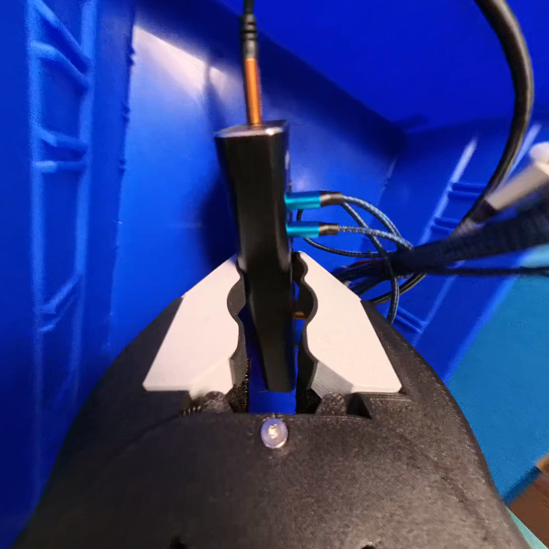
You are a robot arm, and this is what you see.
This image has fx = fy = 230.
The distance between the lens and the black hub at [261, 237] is 3.9 in.
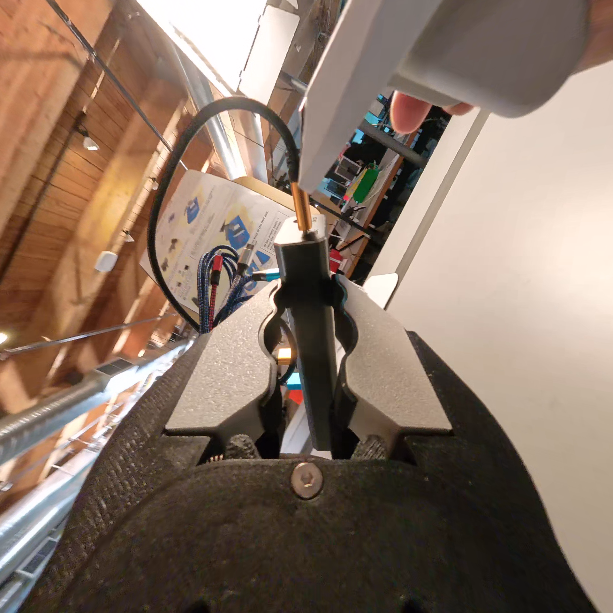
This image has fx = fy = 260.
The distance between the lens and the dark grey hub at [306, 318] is 5.1 in.
